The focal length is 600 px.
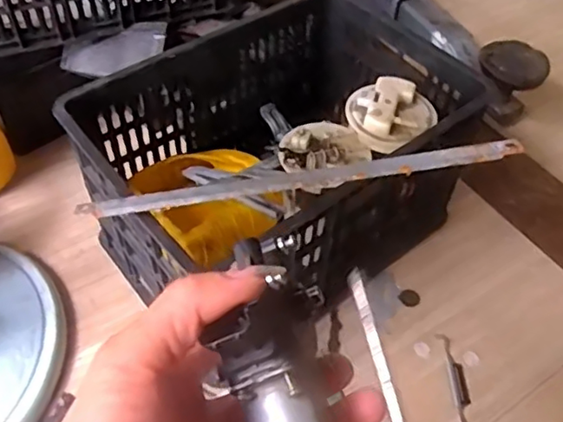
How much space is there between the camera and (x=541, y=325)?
0.890 m

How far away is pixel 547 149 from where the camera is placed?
113.7cm

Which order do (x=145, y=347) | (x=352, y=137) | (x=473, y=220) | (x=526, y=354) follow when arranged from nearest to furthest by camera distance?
(x=145, y=347) < (x=352, y=137) < (x=526, y=354) < (x=473, y=220)

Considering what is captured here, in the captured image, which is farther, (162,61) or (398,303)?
(398,303)

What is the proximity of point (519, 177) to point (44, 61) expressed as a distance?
0.836 m

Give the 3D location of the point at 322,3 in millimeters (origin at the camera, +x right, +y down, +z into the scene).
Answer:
(65, -329, 926)

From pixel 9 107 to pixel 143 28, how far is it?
10.90 inches

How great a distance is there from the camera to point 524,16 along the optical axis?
139.5cm

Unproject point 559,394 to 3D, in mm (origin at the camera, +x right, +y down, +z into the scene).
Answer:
(378, 248, 844)

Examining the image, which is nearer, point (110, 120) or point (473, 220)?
point (110, 120)

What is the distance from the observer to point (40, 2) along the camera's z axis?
0.847 meters

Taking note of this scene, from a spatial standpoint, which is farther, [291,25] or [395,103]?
[291,25]

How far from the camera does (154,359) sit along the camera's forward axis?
8.50 inches

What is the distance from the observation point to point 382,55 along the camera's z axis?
36.87 inches

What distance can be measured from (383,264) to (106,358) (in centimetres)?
74.5

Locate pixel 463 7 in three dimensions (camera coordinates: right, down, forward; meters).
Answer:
(0.447, -0.500, 1.437)

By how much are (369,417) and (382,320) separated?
2.026 feet

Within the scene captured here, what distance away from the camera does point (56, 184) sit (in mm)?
1010

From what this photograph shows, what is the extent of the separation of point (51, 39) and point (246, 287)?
0.808 meters

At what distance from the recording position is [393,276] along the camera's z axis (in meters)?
0.926

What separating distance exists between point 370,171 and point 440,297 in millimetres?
360

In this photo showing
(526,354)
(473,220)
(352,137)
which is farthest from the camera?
(473,220)

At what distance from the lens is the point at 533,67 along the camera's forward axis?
1.049 m
